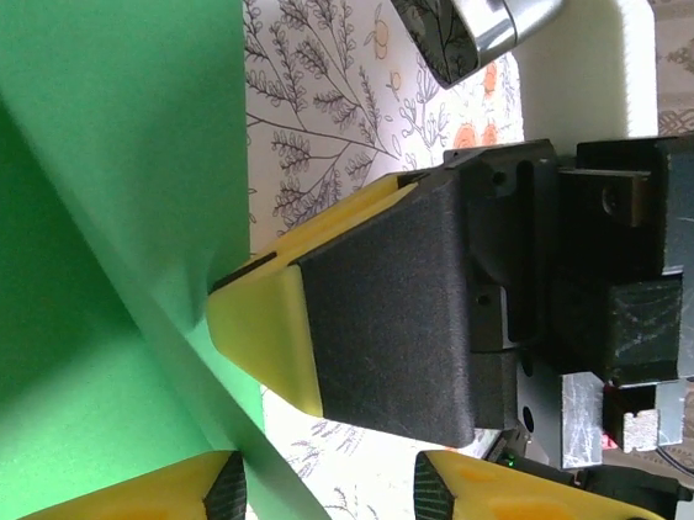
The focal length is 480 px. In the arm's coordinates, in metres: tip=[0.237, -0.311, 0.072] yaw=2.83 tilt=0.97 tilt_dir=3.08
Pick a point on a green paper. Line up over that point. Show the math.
Green paper: pixel (123, 93)
Going straight down, the gripper lands at: (229, 430)
Error right in the image: about 0.000 m
Error up in the image: about 0.076 m
Image right, in the arm's axes = (cos(yaw), sin(yaw)) = (cos(2.83), sin(2.83)) = (-0.952, 0.307)
Image up, in the arm's axes = (-sin(yaw), cos(yaw)) = (-0.307, -0.952)
Move = error right * image right + error up * image up = 0.000 * (-0.952, 0.307) + 0.076 * (-0.307, -0.952) = (-0.023, -0.072) m
New position = tip + move = (0.237, -0.311) + (-0.023, -0.072) = (0.214, -0.383) m
Length of the move = sqrt((-0.023)^2 + (-0.072)^2) = 0.076 m
Lined up before the move (within 0.02 m)? 0.076 >= 0.02, so no
